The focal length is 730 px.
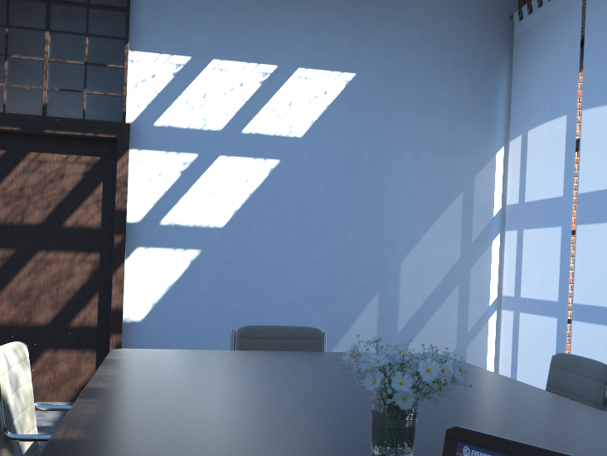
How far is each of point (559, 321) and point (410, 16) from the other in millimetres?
3178

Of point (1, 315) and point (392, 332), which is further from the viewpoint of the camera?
point (392, 332)

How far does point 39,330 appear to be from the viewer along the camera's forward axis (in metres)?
6.41

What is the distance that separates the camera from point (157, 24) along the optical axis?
6.64 meters

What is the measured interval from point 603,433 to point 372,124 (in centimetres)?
504

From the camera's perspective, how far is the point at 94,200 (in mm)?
6541

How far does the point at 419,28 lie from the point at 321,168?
1643 mm

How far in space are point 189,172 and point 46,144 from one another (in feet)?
4.04

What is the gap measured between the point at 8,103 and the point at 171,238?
1.74 metres

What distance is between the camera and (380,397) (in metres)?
1.78

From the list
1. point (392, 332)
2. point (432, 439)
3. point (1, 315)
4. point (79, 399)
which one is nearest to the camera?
point (432, 439)

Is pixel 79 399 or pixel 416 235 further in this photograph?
pixel 416 235

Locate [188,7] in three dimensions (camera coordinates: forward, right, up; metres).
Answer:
(6.69, -1.01, 1.94)

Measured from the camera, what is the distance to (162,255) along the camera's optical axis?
6.56 metres

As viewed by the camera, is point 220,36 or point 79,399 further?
point 220,36

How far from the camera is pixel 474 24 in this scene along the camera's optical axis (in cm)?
716

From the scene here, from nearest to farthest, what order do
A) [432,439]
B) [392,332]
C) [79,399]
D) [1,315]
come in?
[432,439], [79,399], [1,315], [392,332]

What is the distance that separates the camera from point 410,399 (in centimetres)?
176

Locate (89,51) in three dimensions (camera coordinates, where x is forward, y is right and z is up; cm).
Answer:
(649, -182, 150)

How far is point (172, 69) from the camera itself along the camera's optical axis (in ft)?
21.8

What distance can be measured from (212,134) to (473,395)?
14.6 ft

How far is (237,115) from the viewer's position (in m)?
6.73

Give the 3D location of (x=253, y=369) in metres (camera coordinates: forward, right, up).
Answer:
(3.25, -0.22, -0.63)
